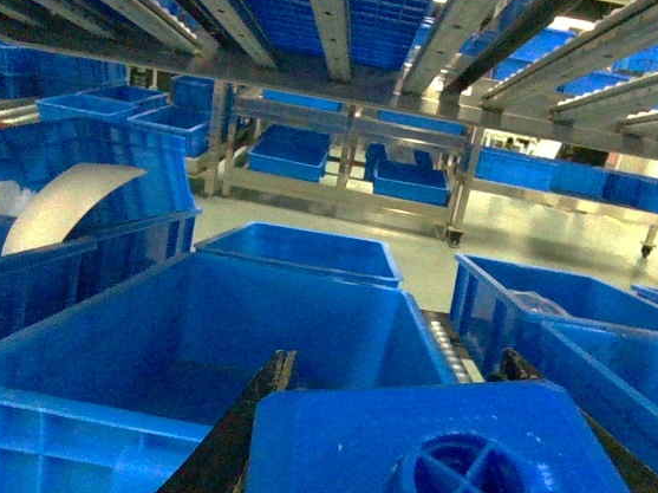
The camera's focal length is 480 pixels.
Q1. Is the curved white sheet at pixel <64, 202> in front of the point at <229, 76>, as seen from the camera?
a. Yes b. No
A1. a. Yes

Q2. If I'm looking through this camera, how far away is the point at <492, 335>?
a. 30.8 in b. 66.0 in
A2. a. 30.8 in

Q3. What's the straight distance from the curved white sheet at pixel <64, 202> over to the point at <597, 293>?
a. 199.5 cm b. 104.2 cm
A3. b. 104.2 cm

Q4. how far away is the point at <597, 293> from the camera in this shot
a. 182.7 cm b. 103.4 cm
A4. b. 103.4 cm

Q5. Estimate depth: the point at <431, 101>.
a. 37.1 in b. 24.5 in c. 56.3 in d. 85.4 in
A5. a. 37.1 in

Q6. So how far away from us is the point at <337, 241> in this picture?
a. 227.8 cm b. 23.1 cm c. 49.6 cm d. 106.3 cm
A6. d. 106.3 cm

